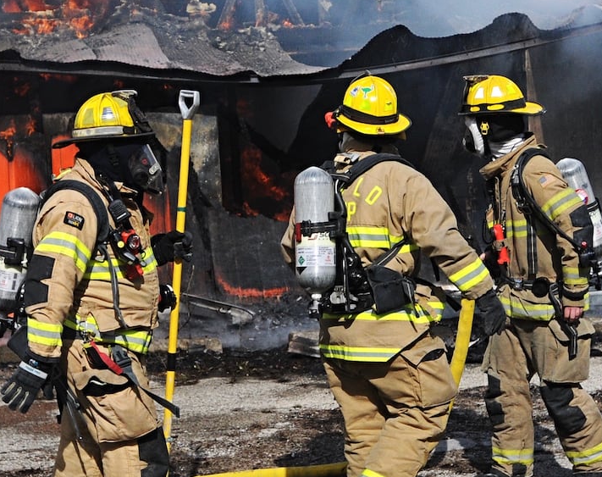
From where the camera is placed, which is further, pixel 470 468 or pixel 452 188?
pixel 452 188

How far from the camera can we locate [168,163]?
1147 cm

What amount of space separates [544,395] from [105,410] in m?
2.23

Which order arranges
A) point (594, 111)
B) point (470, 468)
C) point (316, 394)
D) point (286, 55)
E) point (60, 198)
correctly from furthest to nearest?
point (594, 111) → point (286, 55) → point (316, 394) → point (470, 468) → point (60, 198)

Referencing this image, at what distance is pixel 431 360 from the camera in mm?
4994

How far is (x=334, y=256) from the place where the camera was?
4928 mm

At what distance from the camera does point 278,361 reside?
32.8 ft

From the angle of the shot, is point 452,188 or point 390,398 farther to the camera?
point 452,188

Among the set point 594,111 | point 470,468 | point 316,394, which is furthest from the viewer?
point 594,111

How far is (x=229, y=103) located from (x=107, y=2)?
5.83ft

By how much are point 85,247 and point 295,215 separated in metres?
0.95

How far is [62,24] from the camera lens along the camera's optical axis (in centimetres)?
1218

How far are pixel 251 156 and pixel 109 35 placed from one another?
1.88 m

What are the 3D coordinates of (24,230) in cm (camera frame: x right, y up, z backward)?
(-116, 3, -488)

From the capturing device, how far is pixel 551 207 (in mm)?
5616

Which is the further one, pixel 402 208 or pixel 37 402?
pixel 37 402

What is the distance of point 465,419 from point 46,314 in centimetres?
372

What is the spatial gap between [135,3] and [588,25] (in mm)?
4630

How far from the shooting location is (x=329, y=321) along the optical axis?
508 centimetres

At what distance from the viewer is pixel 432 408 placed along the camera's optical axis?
16.3 feet

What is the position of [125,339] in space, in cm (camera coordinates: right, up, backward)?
(-71, -41, -473)

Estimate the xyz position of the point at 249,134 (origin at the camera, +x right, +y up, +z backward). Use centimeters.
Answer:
(-53, 107, -1202)

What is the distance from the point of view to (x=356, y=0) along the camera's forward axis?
1264 centimetres
